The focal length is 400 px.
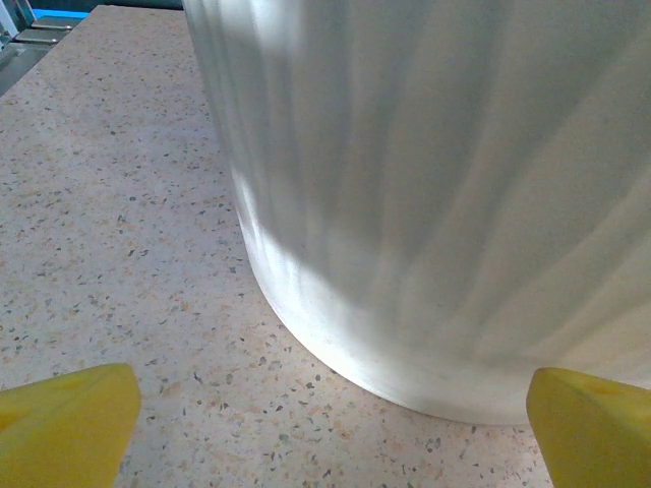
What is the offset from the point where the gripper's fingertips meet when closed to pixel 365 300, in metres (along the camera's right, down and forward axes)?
(0.010, -0.019, 0.014)

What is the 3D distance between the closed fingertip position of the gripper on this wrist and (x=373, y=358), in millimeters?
41

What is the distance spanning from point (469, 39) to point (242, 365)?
0.145 m

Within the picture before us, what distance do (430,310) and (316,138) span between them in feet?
0.165

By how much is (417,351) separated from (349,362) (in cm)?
3.7

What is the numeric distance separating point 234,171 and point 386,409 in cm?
10.7

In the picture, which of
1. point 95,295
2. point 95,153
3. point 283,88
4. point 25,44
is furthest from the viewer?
point 25,44

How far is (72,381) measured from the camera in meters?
0.080

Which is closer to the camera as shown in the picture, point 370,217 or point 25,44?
point 370,217

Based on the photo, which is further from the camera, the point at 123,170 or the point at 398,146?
the point at 123,170

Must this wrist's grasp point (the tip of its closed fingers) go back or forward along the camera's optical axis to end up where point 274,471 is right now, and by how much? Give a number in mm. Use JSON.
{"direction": "forward", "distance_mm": 45}

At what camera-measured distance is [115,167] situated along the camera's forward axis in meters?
0.234

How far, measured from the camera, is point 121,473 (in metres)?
0.135

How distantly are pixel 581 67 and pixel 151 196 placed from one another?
0.216 meters

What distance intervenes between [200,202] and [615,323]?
19.2cm

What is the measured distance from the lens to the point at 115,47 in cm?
33.0

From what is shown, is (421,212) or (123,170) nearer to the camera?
(421,212)

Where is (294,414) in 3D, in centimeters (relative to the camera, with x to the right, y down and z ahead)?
(-1.2, 6.5, 15.1)

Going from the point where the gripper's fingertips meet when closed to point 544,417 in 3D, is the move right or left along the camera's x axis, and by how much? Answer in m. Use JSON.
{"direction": "right", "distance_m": 0.047}

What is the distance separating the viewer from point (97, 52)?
12.72 inches

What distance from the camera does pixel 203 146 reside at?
0.820ft

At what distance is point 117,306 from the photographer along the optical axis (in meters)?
0.176

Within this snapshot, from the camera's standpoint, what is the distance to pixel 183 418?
0.148m

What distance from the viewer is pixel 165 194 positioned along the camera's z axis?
0.221 meters

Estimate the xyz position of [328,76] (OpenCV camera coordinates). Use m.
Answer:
(0.000, -0.027, 0.064)

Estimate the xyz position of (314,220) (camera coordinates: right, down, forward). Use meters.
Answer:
(-0.003, -0.006, 0.095)

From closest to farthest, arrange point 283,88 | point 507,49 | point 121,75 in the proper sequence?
point 507,49
point 283,88
point 121,75
